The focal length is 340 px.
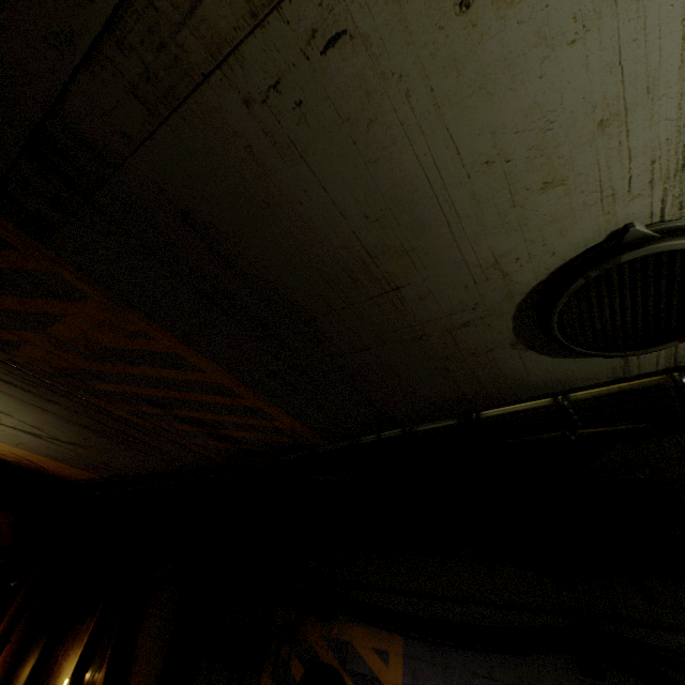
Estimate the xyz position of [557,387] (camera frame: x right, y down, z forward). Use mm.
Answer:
(1489, 316, 2377)

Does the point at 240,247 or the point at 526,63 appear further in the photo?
the point at 240,247

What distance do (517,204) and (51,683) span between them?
11.1 m

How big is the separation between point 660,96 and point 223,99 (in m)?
1.46

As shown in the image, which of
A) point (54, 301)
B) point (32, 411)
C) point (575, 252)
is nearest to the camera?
point (575, 252)

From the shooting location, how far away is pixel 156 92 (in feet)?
4.19

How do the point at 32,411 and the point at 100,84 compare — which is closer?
the point at 100,84

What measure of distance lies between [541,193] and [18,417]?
6.34 meters

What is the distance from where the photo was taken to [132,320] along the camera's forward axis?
8.07 feet

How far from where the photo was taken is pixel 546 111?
1.16 m

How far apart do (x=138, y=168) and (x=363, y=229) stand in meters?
1.04

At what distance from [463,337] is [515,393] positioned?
76 cm

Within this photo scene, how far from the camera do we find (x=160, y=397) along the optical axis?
346cm

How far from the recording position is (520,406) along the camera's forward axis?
2.46 m

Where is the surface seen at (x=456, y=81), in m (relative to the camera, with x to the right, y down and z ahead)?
(0.37, -0.86, 1.13)

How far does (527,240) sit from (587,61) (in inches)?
25.1

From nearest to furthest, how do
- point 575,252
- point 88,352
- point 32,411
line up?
point 575,252
point 88,352
point 32,411

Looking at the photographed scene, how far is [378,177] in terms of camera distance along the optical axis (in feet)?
4.62

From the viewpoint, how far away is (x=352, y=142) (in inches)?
51.9

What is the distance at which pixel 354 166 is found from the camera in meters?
1.39

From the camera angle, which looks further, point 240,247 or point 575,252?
point 240,247

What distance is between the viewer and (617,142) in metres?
1.20

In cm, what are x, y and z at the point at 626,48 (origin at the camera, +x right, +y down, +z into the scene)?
(84, -87, 101)
